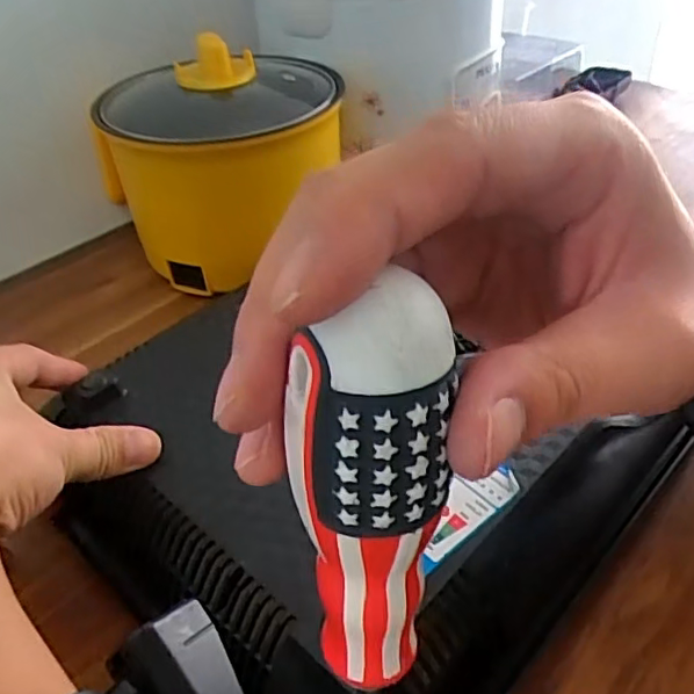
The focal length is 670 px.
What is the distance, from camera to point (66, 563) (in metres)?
0.330

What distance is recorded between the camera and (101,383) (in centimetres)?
34.2

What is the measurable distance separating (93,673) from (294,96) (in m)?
0.386

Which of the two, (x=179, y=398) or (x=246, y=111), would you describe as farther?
(x=246, y=111)

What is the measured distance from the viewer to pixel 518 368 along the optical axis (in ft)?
0.435

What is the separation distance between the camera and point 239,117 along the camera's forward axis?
21.74 inches

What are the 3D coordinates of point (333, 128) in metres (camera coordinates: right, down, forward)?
(-0.009, -0.145, 0.445)

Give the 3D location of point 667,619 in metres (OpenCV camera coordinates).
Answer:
(0.138, 0.117, 0.288)

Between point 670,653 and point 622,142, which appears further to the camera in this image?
point 670,653

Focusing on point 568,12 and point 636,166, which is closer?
point 636,166

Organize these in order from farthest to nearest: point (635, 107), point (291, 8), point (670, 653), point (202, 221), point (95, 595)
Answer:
point (635, 107), point (291, 8), point (202, 221), point (95, 595), point (670, 653)

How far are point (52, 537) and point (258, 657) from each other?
14.6 centimetres

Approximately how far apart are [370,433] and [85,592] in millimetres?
256

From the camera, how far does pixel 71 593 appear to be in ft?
1.050

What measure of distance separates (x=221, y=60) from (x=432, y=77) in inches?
8.10

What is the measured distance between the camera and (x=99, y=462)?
11.36 inches

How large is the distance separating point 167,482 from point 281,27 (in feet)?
1.382

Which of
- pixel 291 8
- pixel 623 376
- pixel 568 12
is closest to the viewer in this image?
pixel 623 376

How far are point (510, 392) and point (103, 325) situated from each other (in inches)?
16.63

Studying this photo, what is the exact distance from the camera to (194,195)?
438mm

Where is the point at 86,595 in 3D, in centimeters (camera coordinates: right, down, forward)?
(-12.3, 11.8, 31.8)

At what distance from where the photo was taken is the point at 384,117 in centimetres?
54.9

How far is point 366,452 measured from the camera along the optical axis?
12.4 cm
